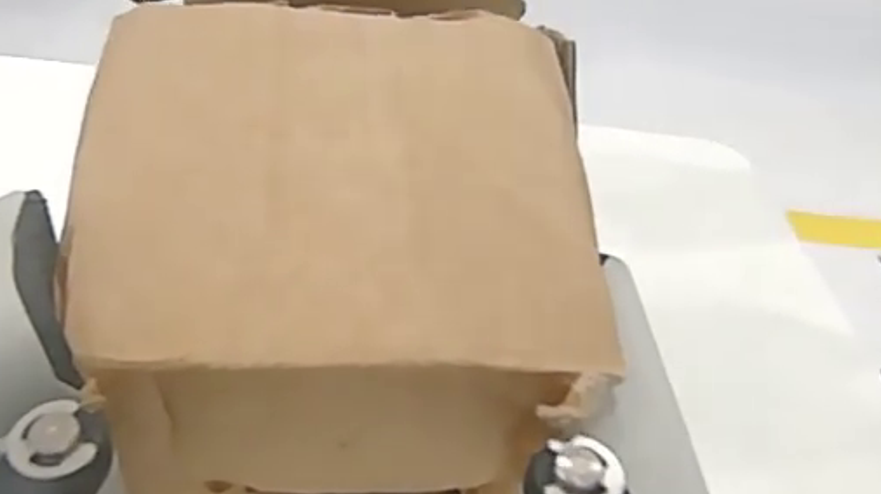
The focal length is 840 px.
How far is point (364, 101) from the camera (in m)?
0.113
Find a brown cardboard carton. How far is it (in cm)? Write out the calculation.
Location: (335, 298)
Edges: (63, 305), (608, 305)
Span in the image = 608 - 63 = 545 px
Physical span ~ 6.6 cm
Depth = focal length * physical span / span in the image = 840 * 6.6 / 545 = 10.2 cm
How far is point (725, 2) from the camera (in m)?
2.545
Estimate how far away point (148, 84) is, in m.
0.113
